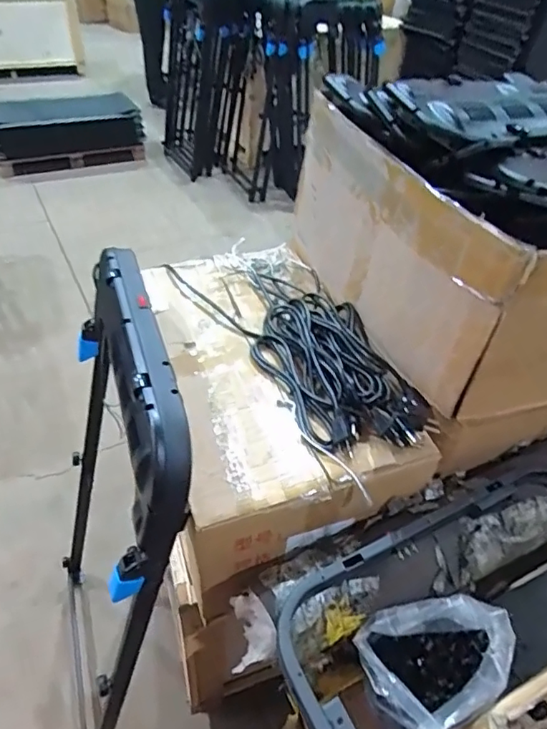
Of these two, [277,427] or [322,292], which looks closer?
[277,427]

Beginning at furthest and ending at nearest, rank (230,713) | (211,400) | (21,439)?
(21,439)
(230,713)
(211,400)

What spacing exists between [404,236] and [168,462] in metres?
0.418

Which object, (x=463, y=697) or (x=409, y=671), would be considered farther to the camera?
(x=409, y=671)

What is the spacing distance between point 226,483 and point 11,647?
3.733 feet

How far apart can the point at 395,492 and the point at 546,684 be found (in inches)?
10.39

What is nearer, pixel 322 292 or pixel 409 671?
pixel 409 671

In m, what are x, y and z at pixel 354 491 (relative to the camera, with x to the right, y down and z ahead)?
(0.104, 0.164, 0.684)

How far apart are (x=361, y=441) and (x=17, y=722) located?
47.12 inches

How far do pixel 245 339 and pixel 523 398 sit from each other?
419mm

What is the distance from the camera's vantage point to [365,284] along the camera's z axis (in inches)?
32.92

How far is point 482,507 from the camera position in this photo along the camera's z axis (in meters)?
0.701

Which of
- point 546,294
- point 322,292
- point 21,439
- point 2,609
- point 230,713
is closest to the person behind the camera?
point 546,294

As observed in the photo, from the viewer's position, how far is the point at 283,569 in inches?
26.21

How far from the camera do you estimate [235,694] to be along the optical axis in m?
1.216

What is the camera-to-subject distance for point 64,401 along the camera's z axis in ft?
6.682

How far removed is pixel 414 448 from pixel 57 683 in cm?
118.7

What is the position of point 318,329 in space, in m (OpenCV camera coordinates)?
(0.072, -0.057, 0.850)

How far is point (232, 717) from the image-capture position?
1.216 meters

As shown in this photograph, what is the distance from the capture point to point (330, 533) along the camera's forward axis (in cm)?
73.1

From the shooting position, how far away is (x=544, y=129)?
73.1 cm

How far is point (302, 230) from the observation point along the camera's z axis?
0.985 metres

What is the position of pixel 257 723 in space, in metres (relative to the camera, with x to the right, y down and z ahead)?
(-0.037, 0.819, 1.205)
